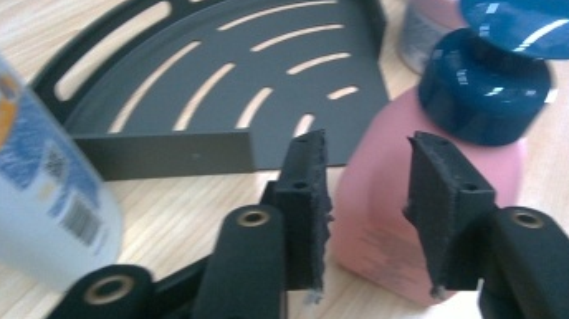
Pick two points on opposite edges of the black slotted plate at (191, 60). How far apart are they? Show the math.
Real size ≈ 23.7 cm
Edge pixels: (36, 78), (378, 53)
Apparent size = √((378 − 36)² + (78 − 53)²) = 343 px
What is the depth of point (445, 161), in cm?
8.5
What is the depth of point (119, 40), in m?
0.29
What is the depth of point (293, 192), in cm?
7.5
